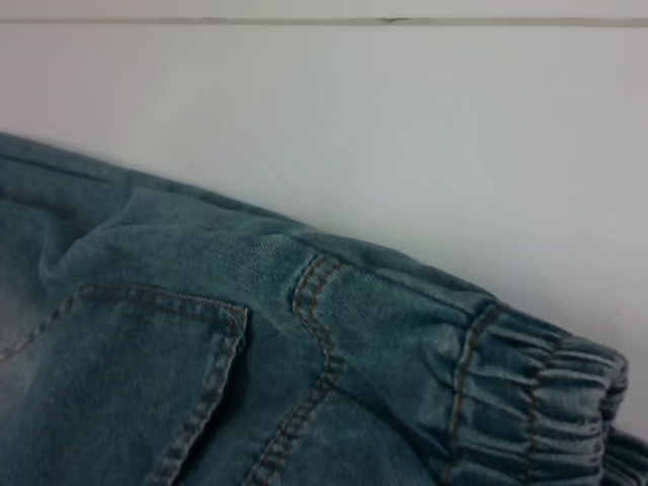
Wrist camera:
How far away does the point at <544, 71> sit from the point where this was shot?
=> 28.3 cm.
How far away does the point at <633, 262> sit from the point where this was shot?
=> 23.7 cm.
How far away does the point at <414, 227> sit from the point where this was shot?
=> 27.0 cm.
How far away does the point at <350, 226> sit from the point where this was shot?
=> 27.9 cm.
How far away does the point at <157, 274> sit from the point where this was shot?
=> 29.0 cm.
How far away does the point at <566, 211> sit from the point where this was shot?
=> 25.3 cm.
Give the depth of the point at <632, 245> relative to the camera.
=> 24.0 cm.
